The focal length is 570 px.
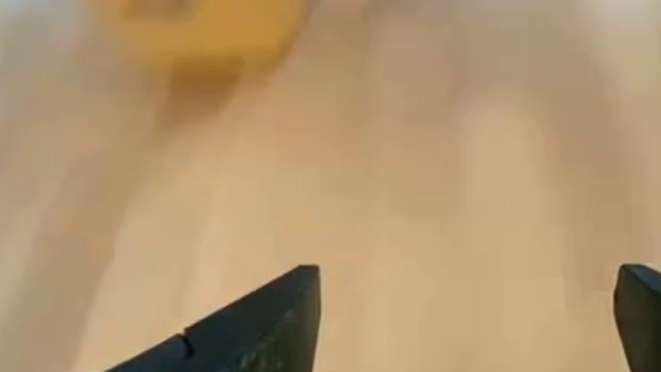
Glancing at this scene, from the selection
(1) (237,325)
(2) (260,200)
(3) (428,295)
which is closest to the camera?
(1) (237,325)

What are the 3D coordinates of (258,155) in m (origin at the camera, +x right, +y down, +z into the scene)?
(-0.041, -0.018, 0.344)

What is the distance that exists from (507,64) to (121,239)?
25.3cm

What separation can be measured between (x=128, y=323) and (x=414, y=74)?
0.720ft

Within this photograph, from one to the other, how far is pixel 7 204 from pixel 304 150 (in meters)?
0.176

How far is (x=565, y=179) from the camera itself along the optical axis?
0.292 metres

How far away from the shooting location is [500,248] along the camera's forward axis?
275 mm

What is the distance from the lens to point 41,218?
34.3cm

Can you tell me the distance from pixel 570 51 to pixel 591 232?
5.53 inches

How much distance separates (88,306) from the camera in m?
0.300

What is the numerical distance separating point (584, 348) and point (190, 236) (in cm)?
20.7

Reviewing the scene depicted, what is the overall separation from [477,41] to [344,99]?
0.100m

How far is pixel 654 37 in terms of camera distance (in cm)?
34.7

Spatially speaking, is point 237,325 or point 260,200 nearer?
point 237,325

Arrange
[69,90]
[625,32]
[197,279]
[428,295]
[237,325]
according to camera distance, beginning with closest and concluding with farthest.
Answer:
[237,325]
[428,295]
[197,279]
[625,32]
[69,90]

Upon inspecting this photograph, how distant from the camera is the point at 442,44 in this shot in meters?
0.378

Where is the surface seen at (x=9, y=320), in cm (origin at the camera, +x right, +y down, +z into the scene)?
(-15.9, 6.7, 30.3)

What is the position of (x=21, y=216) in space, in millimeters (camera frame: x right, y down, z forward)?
(-174, 18, 347)

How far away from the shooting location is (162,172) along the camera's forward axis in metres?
0.350

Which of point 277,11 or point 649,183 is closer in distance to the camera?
point 649,183

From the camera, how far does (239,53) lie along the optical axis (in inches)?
14.72

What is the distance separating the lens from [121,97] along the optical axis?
0.400m

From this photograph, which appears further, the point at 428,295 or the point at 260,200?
the point at 260,200
